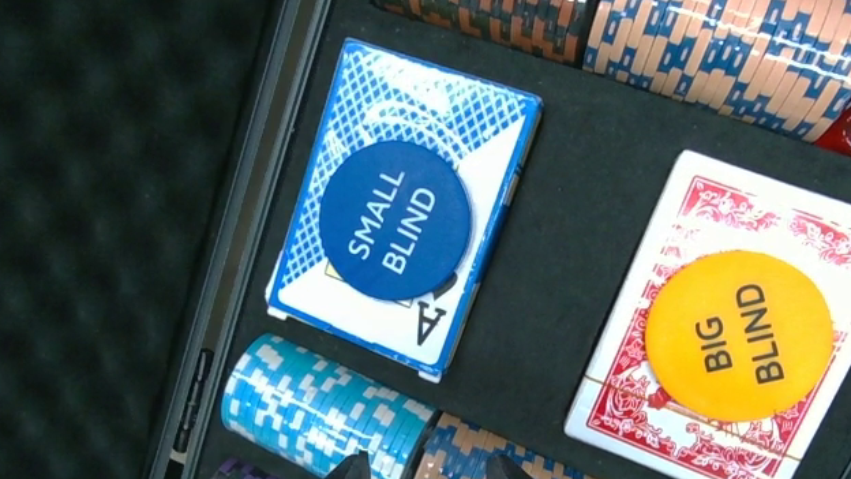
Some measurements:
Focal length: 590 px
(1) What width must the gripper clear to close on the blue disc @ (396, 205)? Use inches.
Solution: 1.9in, roughly.
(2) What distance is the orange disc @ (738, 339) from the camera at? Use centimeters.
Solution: It's roughly 16.5cm from the lens.
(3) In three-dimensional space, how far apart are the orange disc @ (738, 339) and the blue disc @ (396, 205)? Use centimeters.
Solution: Just about 10.6cm.
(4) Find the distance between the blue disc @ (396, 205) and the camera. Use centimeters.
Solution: It's about 18.2cm away.
